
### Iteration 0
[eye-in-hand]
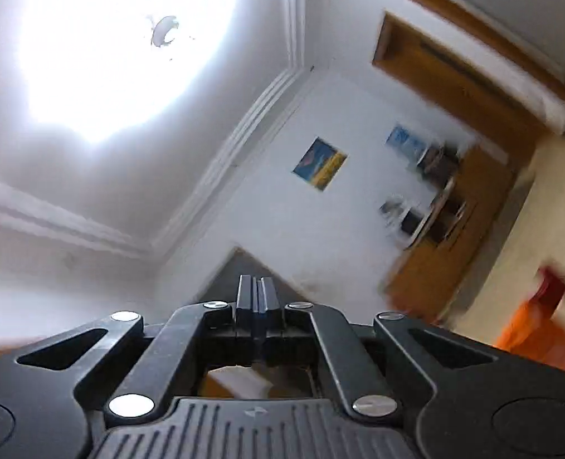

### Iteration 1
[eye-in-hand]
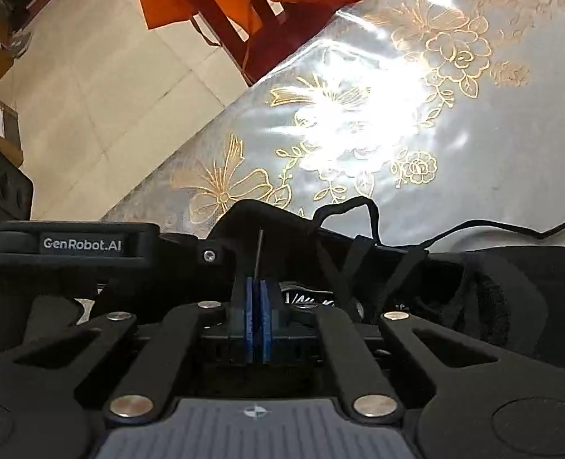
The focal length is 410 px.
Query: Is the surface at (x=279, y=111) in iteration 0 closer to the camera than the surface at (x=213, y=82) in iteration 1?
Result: No.
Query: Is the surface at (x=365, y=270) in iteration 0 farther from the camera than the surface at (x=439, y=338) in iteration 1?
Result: Yes.
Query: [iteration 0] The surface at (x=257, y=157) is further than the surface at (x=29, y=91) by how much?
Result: 2.57m.
